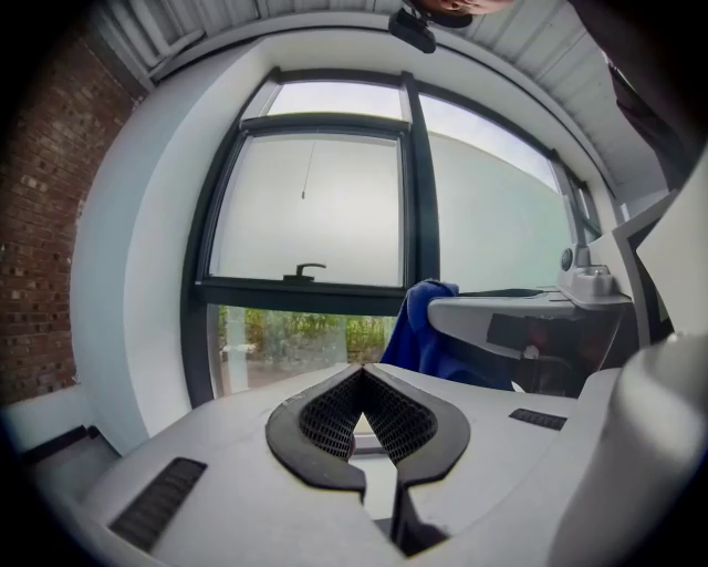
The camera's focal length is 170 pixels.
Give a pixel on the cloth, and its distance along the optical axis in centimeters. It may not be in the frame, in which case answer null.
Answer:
(419, 333), 12.5 cm
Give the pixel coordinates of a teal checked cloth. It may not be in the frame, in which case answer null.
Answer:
null
